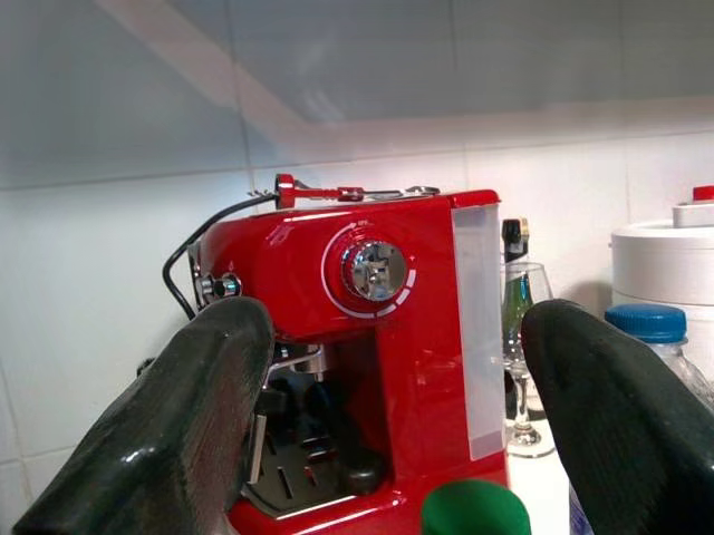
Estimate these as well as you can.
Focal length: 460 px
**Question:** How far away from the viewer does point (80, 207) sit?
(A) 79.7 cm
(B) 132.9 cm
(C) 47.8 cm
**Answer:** (C)

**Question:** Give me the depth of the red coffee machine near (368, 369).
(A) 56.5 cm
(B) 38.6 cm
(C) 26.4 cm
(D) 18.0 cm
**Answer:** (B)

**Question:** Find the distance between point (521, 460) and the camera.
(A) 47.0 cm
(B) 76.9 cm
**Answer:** (A)

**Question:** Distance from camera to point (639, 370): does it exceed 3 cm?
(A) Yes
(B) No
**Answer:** (A)

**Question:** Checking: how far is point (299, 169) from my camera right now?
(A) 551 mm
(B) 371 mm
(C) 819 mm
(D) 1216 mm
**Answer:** (A)

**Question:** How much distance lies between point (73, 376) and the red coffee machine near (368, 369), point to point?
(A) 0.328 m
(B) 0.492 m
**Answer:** (A)

